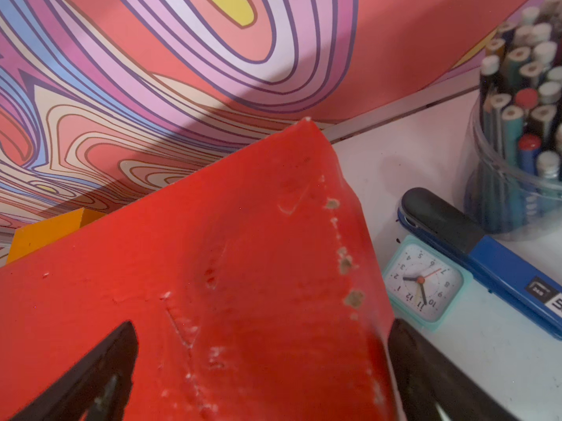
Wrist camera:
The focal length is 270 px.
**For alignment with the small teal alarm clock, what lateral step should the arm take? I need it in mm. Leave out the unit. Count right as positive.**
+146

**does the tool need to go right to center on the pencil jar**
yes

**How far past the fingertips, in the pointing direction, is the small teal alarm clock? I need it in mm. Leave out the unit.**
121

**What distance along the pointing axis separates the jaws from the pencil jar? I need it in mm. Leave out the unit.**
84

